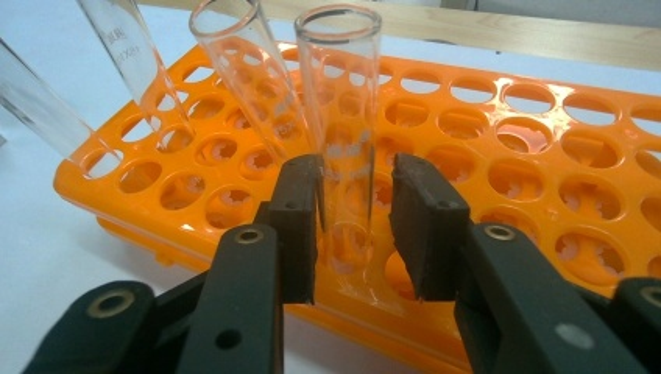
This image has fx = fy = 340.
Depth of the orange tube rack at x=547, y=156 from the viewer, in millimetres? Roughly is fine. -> 122
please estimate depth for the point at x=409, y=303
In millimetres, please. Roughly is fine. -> 97
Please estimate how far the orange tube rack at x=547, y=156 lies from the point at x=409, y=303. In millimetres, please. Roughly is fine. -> 75
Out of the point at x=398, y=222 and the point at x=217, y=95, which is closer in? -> point at x=398, y=222
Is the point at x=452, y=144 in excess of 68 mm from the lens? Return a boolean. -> True
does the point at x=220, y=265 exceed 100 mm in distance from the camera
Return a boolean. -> False
